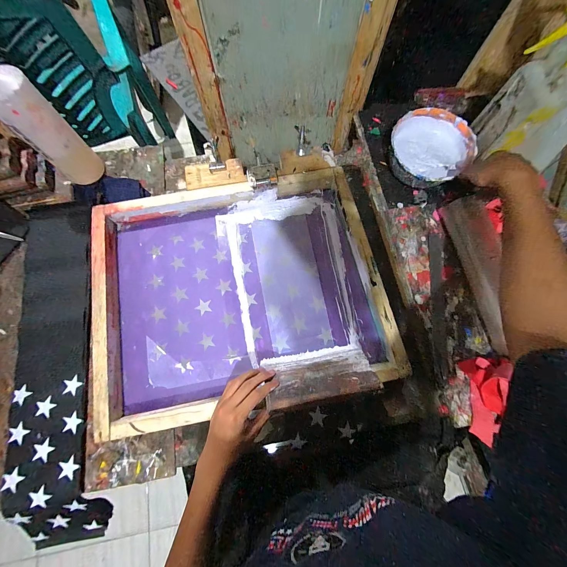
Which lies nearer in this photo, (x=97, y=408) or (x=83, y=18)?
(x=97, y=408)

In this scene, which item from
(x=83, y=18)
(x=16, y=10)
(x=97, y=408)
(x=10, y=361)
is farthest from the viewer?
(x=83, y=18)

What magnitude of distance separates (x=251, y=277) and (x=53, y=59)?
757 mm

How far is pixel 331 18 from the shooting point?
1.460ft

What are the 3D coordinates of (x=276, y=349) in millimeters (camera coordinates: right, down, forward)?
(-13, 129, 474)

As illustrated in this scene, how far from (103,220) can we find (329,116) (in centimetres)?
59.1

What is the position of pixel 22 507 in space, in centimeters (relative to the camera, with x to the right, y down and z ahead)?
(-40.9, 35.0, 38.2)

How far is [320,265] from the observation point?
0.515 m

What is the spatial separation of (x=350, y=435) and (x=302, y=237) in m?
0.389

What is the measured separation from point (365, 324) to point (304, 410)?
20.0cm

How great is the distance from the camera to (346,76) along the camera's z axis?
546 millimetres

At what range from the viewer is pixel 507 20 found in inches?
21.71

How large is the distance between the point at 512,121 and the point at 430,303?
353mm

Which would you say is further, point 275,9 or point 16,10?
point 16,10

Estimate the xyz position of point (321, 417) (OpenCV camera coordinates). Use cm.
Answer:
(6.9, 24.1, 44.0)

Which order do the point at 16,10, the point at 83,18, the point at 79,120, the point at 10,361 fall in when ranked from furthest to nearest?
1. the point at 83,18
2. the point at 79,120
3. the point at 16,10
4. the point at 10,361

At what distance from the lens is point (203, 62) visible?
0.481 metres

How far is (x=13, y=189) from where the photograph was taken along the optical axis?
0.527 metres

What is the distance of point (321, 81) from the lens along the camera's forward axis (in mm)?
548

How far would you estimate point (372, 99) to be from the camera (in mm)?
704

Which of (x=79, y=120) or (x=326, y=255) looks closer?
(x=326, y=255)

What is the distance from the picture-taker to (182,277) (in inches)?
20.18

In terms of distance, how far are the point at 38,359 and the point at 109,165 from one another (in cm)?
45.2
